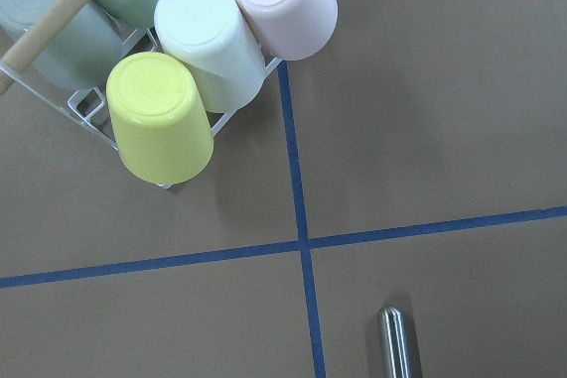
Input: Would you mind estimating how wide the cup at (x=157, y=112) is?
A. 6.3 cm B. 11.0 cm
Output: A
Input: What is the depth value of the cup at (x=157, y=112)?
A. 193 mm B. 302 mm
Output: B
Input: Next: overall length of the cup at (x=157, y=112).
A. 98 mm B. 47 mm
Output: A
